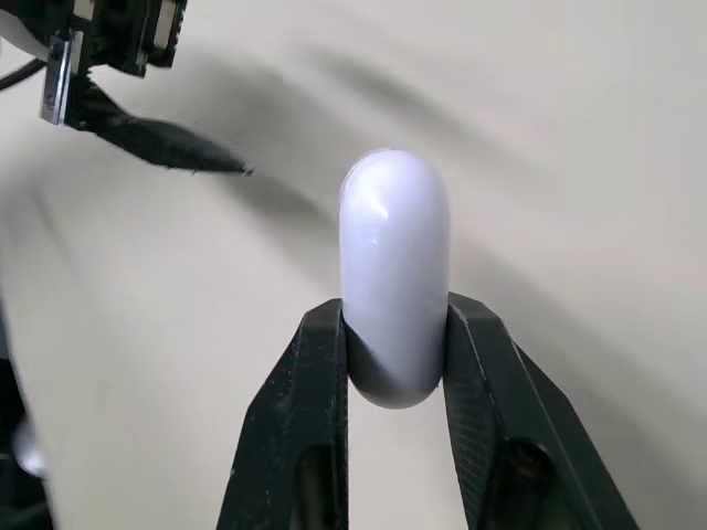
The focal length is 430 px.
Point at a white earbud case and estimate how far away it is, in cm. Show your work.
Location: (396, 253)
Opposite edges: (340, 278), (447, 278)
Size in the image = 447 - 340 = 107 px
Physical size ≈ 2.0 cm
Distance = focal length * physical size / size in the image = 430 * 2.0 / 107 = 8.0 cm
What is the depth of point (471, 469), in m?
0.069
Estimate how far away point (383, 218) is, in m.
0.074
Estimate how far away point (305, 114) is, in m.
0.245
